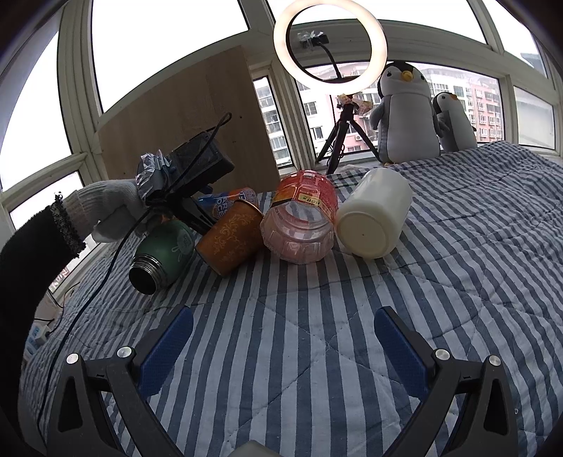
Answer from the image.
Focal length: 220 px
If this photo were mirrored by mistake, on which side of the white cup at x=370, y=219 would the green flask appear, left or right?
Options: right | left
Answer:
right
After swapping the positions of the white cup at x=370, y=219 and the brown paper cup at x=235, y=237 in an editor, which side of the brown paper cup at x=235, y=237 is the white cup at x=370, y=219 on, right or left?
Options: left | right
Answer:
left
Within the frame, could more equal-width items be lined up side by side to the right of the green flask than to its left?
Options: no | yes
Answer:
yes
